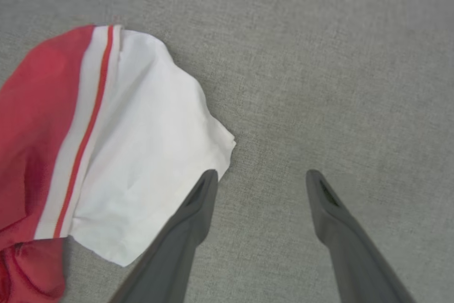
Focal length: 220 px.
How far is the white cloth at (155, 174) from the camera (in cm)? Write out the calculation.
True span ≈ 14.1 cm
Opposite edges: (134, 260), (181, 69)
Span in the image = sqrt((181 - 134)^2 + (260 - 69)^2) = 197 px
Distance from the camera = focal length * true span / span in the image = 220 * 14.1 / 197 = 15.7 cm
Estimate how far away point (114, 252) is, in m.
0.16
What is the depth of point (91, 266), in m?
0.17
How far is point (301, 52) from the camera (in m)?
0.16
